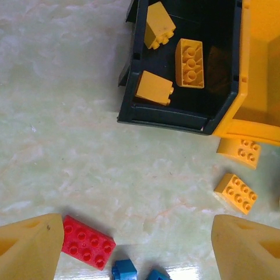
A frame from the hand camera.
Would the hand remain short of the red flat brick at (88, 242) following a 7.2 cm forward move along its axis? yes
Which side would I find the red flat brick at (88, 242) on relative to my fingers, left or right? left
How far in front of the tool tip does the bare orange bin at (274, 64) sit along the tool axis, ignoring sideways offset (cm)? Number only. 29.1
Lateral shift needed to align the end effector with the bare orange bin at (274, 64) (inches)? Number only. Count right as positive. +8.1
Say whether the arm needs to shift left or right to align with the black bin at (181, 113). right
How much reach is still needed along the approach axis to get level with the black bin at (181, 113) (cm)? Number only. 17.7
